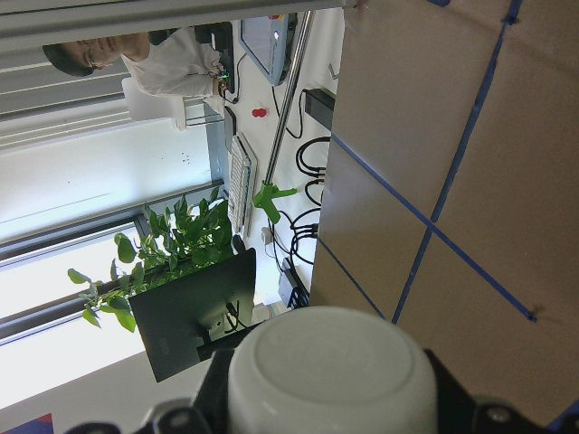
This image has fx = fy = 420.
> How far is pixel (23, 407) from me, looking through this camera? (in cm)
Depth: 228.4 centimeters.
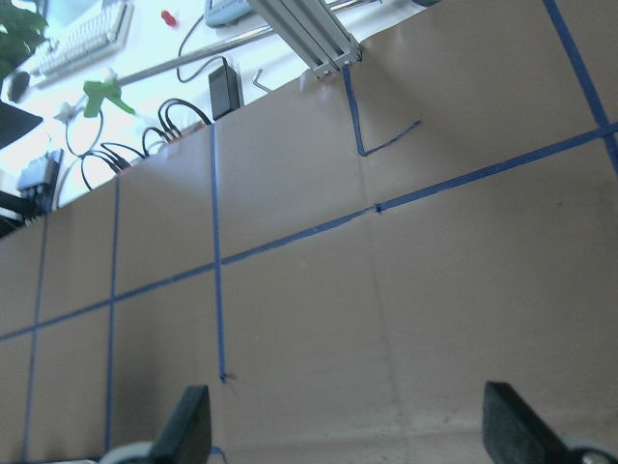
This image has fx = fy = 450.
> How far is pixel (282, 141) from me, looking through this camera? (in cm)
Depth: 63.1 centimeters.
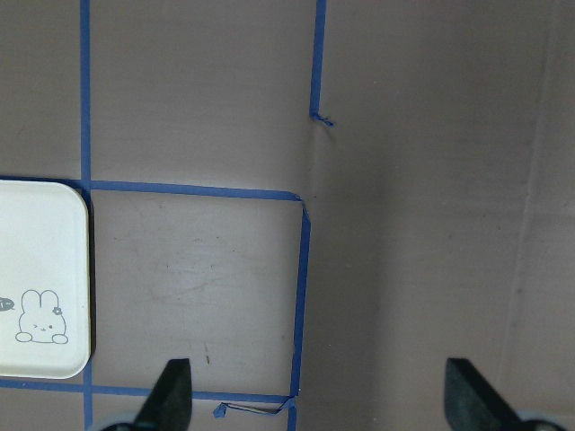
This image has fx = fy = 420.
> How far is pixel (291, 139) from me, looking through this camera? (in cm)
Depth: 44.0 centimeters.
